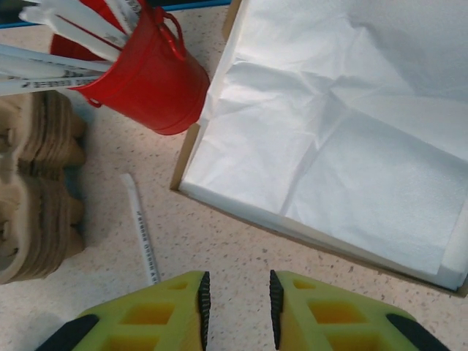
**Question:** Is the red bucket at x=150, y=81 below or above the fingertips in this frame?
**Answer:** above

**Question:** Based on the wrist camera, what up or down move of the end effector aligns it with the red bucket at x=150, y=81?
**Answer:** up 4.0 centimetres

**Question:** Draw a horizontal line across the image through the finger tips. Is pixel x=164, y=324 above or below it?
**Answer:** below

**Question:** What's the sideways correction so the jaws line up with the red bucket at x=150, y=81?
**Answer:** left 7.2 centimetres

